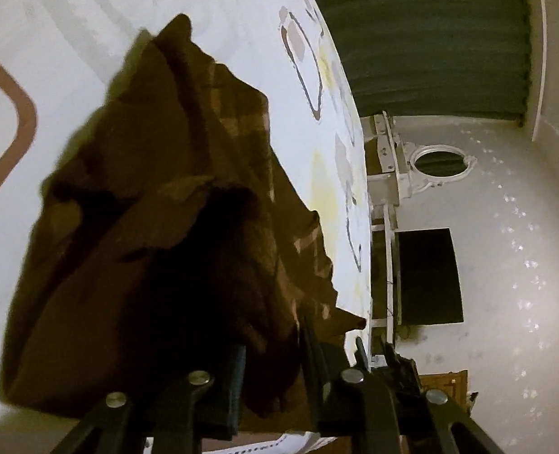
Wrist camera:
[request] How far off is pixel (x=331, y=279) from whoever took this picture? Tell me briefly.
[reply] 47.8cm from the camera.
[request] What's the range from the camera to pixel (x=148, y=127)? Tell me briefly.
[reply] About 10.9cm.
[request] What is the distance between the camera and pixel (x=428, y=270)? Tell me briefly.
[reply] It's roughly 179.1cm from the lens.
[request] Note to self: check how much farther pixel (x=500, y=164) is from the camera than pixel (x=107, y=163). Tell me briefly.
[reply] 219.1cm more distance.
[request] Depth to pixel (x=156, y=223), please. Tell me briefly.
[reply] It's 9.3cm away.
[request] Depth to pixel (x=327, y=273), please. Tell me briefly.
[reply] Somewhere near 41.5cm.
